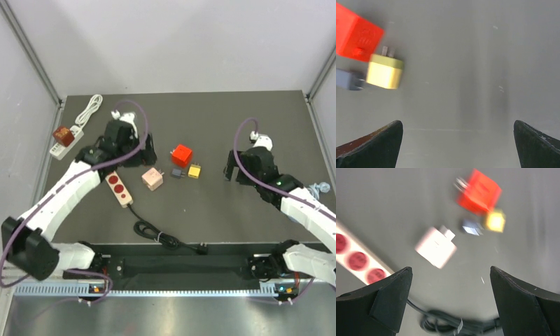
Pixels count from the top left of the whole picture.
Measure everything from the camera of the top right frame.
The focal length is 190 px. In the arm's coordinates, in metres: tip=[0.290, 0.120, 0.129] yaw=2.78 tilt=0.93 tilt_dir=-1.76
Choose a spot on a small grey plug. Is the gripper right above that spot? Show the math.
Small grey plug: pixel (349, 79)
Going straight down, the gripper lands at: (478, 117)
Error right in the picture ≈ -0.199 m
Error up in the picture ≈ 0.056 m
Picture right, in the arm's axes = (cos(yaw), sin(yaw)) = (cos(2.78), sin(2.78)) = (-0.935, 0.354)
Picture up, in the arm's axes = (-sin(yaw), cos(yaw)) = (-0.354, -0.935)
Move = error right · picture right + error up · picture up = -0.199 · (-0.935, 0.354) + 0.056 · (-0.354, -0.935) = (0.166, -0.123) m
Target = tip + move = (0.290, 0.120) + (0.166, -0.123) = (0.456, -0.003) m
Length of the move = √(0.166² + (-0.123)²) = 0.207 m
Lined up (within 0.02 m)? 0.207 ≥ 0.02, so no
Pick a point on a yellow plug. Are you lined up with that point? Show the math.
Yellow plug: pixel (384, 71)
Going straight down, the gripper lands at: (478, 117)
Error right in the picture ≈ -0.136 m
Error up in the picture ≈ 0.066 m
Picture right, in the arm's axes = (cos(yaw), sin(yaw)) = (cos(2.78), sin(2.78)) = (-0.935, 0.354)
Picture up, in the arm's axes = (-sin(yaw), cos(yaw)) = (-0.354, -0.935)
Move = error right · picture right + error up · picture up = -0.136 · (-0.935, 0.354) + 0.066 · (-0.354, -0.935) = (0.104, -0.110) m
Target = tip + move = (0.290, 0.120) + (0.104, -0.110) = (0.394, 0.010) m
Length of the move = √(0.104² + (-0.110)²) = 0.151 m
Lined up (within 0.02 m)? 0.151 ≥ 0.02, so no
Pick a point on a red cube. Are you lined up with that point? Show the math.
Red cube: pixel (347, 30)
Going straight down, the gripper lands at: (478, 117)
Error right in the picture ≈ -0.168 m
Error up in the picture ≈ 0.117 m
Picture right, in the arm's axes = (cos(yaw), sin(yaw)) = (cos(2.78), sin(2.78)) = (-0.935, 0.354)
Picture up, in the arm's axes = (-sin(yaw), cos(yaw)) = (-0.354, -0.935)
Move = error right · picture right + error up · picture up = -0.168 · (-0.935, 0.354) + 0.117 · (-0.354, -0.935) = (0.116, -0.169) m
Target = tip + move = (0.290, 0.120) + (0.116, -0.169) = (0.406, -0.049) m
Length of the move = √(0.116² + (-0.169)²) = 0.205 m
Lined up (within 0.02 m)? 0.205 ≥ 0.02, so no
